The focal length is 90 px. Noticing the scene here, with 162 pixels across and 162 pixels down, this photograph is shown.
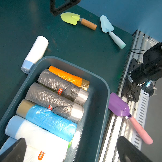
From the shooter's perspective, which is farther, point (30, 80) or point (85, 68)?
point (85, 68)

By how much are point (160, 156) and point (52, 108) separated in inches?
16.79

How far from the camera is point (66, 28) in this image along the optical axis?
45.3 cm

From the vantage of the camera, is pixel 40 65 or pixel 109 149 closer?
pixel 40 65

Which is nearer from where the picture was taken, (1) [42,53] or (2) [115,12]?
(1) [42,53]

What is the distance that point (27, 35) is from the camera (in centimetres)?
37.8

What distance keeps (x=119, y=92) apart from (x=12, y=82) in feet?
1.36

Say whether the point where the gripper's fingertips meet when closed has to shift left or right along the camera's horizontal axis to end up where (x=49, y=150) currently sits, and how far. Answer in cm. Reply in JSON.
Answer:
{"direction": "left", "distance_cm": 6.0}

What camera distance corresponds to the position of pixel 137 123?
335 mm

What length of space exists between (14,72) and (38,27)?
23.2 cm

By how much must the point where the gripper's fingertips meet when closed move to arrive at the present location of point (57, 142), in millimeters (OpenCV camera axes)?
(-44, 78, 107)

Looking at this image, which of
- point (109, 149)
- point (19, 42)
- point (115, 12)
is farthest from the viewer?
point (115, 12)

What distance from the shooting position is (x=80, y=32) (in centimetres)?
47.2

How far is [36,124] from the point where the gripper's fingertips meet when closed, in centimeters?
15.7

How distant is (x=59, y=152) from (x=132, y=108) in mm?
321

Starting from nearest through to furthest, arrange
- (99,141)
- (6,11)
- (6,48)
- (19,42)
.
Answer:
1. (99,141)
2. (6,48)
3. (19,42)
4. (6,11)

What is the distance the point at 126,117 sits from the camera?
1.189ft

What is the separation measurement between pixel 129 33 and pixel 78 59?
0.37 m

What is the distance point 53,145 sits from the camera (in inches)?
7.62

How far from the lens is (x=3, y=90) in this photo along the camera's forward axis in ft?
0.90

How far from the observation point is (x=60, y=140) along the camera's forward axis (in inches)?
7.99

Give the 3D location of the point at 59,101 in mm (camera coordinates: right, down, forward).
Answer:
(-56, 49, 226)

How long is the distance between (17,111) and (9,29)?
349 mm

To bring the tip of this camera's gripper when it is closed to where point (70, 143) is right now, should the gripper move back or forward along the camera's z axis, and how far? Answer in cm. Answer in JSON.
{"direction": "forward", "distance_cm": 13.3}

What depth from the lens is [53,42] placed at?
1.316 ft

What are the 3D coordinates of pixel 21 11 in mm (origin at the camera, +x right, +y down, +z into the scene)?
(-283, -305, 417)

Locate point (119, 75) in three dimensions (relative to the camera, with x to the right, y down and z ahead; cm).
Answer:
(16.9, -2.2, 43.9)
